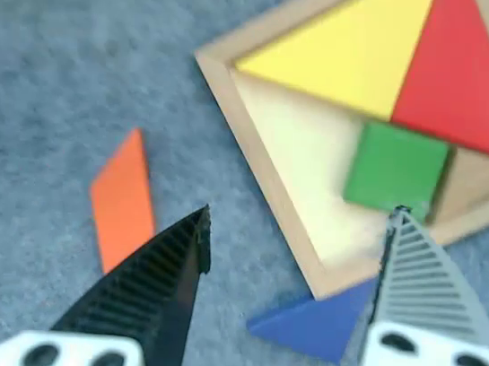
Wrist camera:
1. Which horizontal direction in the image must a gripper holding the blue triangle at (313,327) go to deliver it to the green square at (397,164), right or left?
right
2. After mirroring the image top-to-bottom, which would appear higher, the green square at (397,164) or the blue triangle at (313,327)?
the blue triangle
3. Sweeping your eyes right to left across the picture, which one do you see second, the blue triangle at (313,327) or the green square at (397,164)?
the blue triangle
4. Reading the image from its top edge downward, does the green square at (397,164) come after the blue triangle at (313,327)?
no
